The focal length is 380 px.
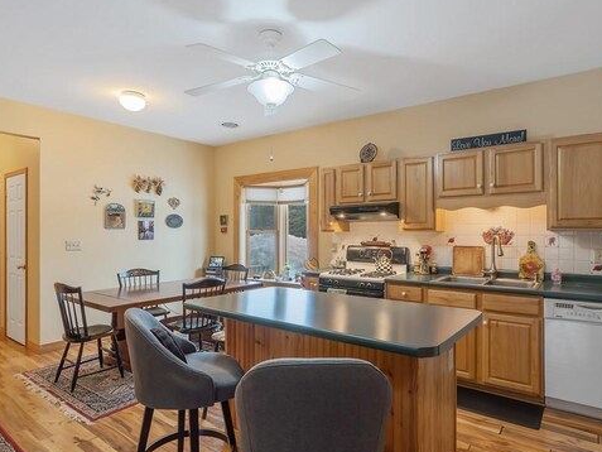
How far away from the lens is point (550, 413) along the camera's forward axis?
278 centimetres

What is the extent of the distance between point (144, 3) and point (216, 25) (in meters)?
0.44

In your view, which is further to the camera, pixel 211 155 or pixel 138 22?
pixel 211 155

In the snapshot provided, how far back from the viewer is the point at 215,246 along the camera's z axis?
20.5 ft

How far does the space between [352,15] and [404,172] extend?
1809 millimetres

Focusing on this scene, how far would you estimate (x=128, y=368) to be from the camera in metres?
3.82

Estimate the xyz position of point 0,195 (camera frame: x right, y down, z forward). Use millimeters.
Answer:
(-3906, -397, 5122)

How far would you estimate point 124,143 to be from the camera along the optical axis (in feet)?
16.7

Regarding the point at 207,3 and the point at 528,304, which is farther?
the point at 528,304

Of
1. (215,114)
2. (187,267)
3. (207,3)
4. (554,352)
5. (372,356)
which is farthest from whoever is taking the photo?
(187,267)

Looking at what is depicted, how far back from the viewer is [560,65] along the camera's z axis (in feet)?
9.99

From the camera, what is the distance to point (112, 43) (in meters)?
2.84

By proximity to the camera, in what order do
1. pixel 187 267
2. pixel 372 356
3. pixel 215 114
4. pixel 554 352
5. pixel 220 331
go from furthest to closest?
pixel 187 267 > pixel 215 114 > pixel 220 331 > pixel 554 352 > pixel 372 356

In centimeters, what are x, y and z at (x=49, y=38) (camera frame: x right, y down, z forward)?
(-176, -132, 278)

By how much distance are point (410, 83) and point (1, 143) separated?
5.16 m

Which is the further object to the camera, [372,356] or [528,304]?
[528,304]

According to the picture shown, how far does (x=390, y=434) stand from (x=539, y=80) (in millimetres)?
3271

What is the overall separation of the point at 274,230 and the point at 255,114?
1.92 meters

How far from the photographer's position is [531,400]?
115 inches

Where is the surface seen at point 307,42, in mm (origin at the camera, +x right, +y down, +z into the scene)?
(51, -1332, 2791)

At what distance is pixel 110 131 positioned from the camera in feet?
16.2

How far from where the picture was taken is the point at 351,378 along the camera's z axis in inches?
45.3

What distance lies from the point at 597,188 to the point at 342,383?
2.84 metres
